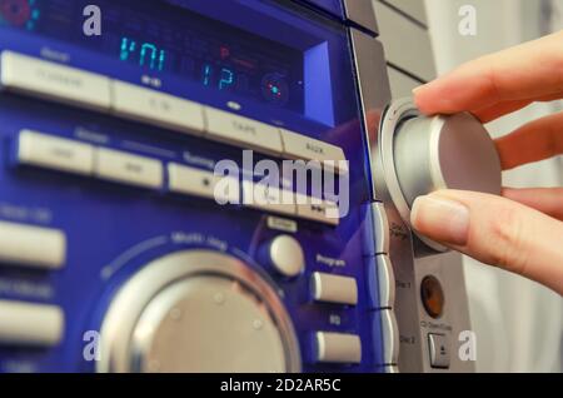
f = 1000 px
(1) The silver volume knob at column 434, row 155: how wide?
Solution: Roughly 4.0 centimetres
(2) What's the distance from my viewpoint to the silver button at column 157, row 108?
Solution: Roughly 27.4 centimetres
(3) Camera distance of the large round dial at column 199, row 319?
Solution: Roughly 26.4 centimetres
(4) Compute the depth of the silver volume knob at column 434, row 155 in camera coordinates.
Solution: Roughly 31.3 centimetres
